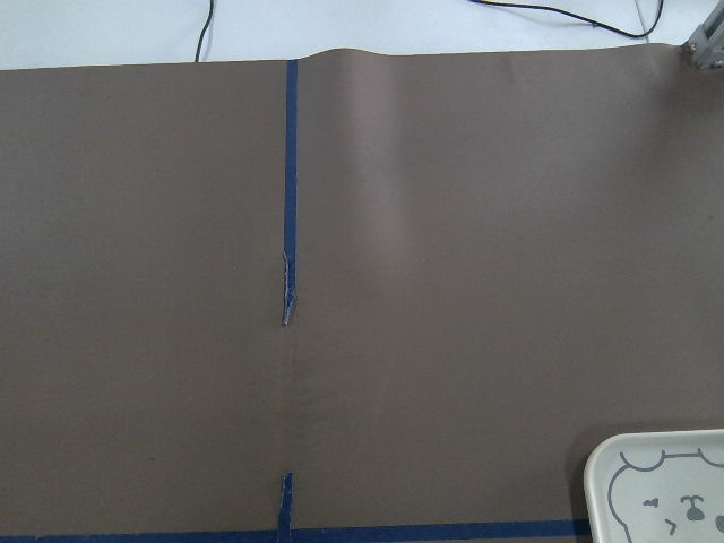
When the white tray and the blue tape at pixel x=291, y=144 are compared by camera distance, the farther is the blue tape.
